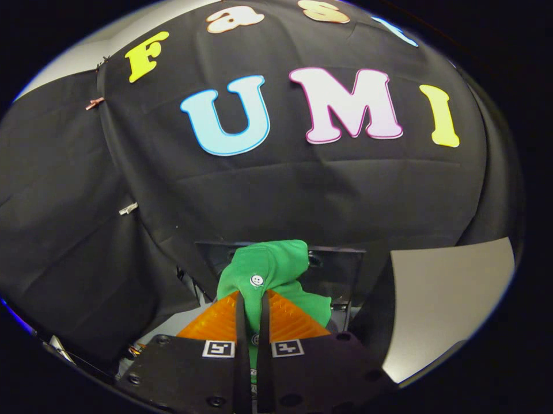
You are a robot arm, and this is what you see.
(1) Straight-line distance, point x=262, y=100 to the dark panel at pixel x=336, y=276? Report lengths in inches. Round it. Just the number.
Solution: 24
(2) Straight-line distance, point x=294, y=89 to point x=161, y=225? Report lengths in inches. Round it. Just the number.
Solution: 38
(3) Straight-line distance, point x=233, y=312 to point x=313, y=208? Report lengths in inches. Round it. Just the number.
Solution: 25
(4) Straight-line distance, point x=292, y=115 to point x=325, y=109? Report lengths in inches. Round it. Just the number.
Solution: 4
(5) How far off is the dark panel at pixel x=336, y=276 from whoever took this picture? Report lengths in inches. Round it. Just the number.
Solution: 13
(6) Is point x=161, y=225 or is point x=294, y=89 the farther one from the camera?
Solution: point x=161, y=225
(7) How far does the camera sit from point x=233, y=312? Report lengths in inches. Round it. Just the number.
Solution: 4
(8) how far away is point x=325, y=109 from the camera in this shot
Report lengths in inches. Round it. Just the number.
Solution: 21
